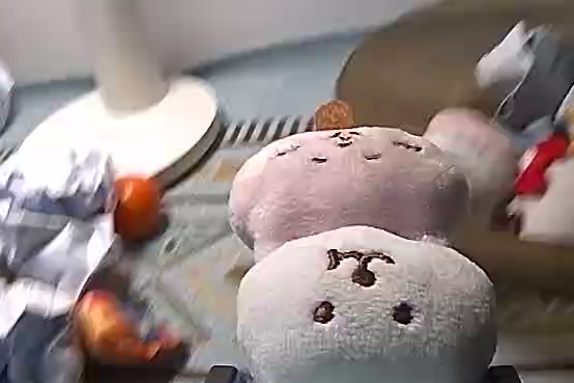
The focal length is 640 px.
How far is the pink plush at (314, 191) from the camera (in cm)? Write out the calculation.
Physical size ≈ 5.3 cm
Opposite edges: (231, 201), (463, 174)
Size in the image = √((463 − 231)² + (201 − 174)²) = 234 px
Depth = focal length × physical size ÷ size in the image = 640 × 5.3 ÷ 234 = 14.5 cm
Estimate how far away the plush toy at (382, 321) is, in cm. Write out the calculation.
Physical size ≈ 4.7 cm
Opposite edges: (237, 325), (494, 318)
Size in the image = √((494 − 237)² + (325 − 318)²) = 257 px
Depth = focal length × physical size ÷ size in the image = 640 × 4.7 ÷ 257 = 11.7 cm
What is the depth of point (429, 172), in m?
0.141
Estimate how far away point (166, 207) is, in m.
0.383
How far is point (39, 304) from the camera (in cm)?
24.6
